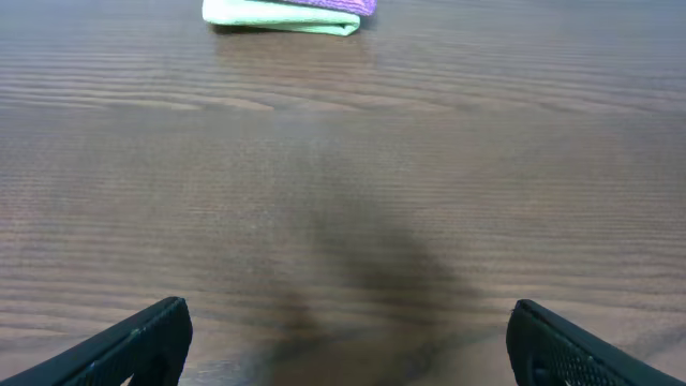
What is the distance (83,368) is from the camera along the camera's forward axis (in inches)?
2.37

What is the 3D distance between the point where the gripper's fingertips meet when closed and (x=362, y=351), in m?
0.10

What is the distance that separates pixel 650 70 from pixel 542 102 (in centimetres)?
14.3

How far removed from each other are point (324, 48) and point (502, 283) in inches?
10.64

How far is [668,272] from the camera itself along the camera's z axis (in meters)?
0.22

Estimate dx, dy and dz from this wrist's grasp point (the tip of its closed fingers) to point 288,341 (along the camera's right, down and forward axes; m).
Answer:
(-0.030, 0.046, 0.093)

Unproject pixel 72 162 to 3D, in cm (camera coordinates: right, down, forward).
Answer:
(-20.1, -2.3, 25.3)

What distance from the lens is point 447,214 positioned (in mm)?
240

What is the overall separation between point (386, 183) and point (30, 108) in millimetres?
297

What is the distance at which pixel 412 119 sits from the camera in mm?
294

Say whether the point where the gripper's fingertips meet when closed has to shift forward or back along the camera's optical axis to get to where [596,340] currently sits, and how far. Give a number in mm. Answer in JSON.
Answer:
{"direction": "back", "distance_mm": 26}

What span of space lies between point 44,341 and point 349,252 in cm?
17.2

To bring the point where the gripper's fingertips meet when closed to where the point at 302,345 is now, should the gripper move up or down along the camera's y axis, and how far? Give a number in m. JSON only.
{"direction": "down", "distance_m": 0.048}

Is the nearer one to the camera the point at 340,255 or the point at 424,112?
the point at 340,255

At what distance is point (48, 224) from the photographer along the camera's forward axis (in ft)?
0.73

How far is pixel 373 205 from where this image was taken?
0.794ft

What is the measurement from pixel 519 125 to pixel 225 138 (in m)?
0.24

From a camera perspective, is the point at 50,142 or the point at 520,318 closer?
the point at 520,318

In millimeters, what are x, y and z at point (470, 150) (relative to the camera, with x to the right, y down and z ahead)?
(99, -34, 276)

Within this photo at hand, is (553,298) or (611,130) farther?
(611,130)

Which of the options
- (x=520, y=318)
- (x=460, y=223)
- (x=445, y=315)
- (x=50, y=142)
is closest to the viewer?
(x=520, y=318)

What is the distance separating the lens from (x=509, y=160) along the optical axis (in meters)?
0.27

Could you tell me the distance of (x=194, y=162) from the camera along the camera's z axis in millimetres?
258

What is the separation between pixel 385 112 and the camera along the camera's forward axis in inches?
11.75

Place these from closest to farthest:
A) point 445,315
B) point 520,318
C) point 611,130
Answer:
point 520,318
point 445,315
point 611,130

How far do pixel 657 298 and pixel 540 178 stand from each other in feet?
0.33

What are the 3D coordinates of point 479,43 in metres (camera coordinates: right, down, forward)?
(0.142, -0.160, 0.369)
